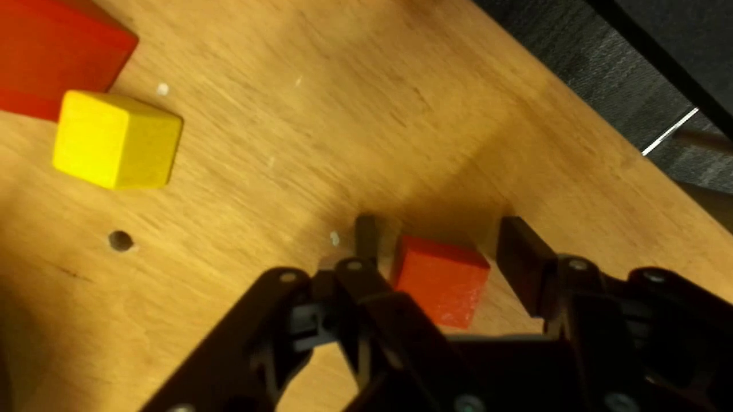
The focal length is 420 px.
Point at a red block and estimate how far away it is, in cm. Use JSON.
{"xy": [444, 269], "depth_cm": 15.4}
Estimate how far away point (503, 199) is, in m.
0.164
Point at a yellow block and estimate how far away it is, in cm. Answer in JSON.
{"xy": [118, 135], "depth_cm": 13.6}
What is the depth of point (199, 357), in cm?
8.6
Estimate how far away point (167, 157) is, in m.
0.155
